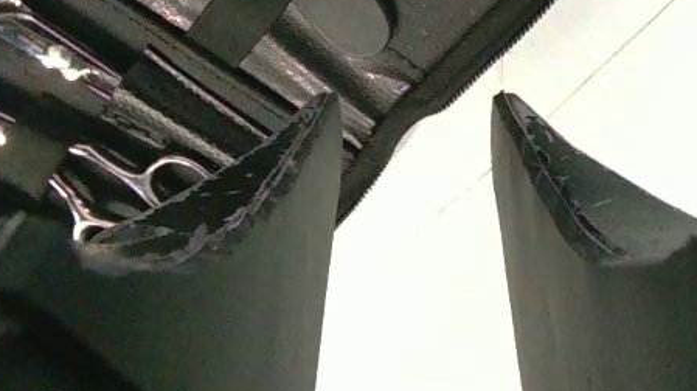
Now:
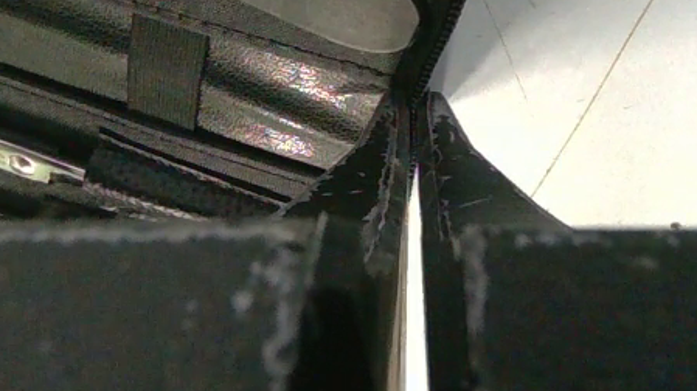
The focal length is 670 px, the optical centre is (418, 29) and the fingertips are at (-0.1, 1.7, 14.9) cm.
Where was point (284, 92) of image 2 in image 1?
[329, 59]
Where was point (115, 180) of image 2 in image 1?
[146, 93]
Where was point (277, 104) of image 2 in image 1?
[319, 66]
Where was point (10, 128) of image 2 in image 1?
[59, 21]
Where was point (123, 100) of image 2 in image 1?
[184, 27]
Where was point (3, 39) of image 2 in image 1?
out of view
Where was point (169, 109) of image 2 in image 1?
[224, 46]
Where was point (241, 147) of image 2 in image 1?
[269, 92]
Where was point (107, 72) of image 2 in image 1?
[183, 0]
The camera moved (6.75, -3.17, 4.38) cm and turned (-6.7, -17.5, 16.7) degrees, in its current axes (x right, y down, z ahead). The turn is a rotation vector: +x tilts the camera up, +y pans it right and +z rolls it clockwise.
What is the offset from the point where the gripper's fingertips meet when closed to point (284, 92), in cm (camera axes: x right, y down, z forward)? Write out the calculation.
In image 1: (329, 59)
Lens distortion: small
With the camera's turn undone = (329, 59) rotated by (6.7, 17.5, -16.7) degrees = (534, -25)
Parallax in x = 534 - 284 = 250 px
Pixels from centre = 534 - 418 = 116 px
Depth = (focal length · move right - pixels from centre · move ahead) / parallax = (670 · 6.75 - 116 · 4.38) / 250 = (4522.5 - 508.08) / 250 = 4014.42 / 250 = 16.1 cm
Right of the camera = (x - centre x) · depth / focal length = (284 - 418) · 16.1 / 670 = -3.2 cm
Down from the camera = (y - centre y) · depth / focal length = (92 - 29) · 16.1 / 670 = 1.5 cm
Offset = (right, down, depth) - fingertips = (-3.2, 1.5, 16.1) - (-0.1, 1.7, 14.9) = (-3.1, -0.2, 1.2) cm
Is that point where the fingertips would close? maybe
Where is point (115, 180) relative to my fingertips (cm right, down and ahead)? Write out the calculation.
In image 1: (146, 93)
Lens distortion: small
With the camera's turn undone = (146, 93) rotated by (6.7, 17.5, -16.7) degrees = (379, 55)
Parallax in x = 379 - 115 = 264 px
Pixels from centre = 379 - 418 = -39 px
Depth = (focal length · move right - pixels from centre · move ahead) / parallax = (670 · 6.75 - (-39) · 4.38) / 264 = (4522.5 - (-170.82)) / 264 = 4693.32 / 264 = 17.8 cm
Right of the camera = (x - centre x) · depth / focal length = (115 - 418) · 17.8 / 670 = -8.0 cm
Down from the camera = (y - centre y) · depth / focal length = (180 - 29) · 17.8 / 670 = 4.0 cm
Offset = (right, down, depth) - fingertips = (-8.0, 4.0, 17.8) - (-0.1, 1.7, 14.9) = (-7.9, 2.3, 2.9) cm
Is that point where the fingertips would close? no
